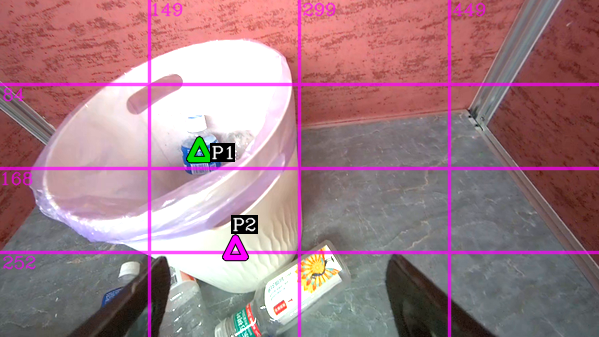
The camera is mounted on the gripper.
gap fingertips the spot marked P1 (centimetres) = 31.1
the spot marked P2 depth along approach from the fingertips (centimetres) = 10.2
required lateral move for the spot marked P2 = left
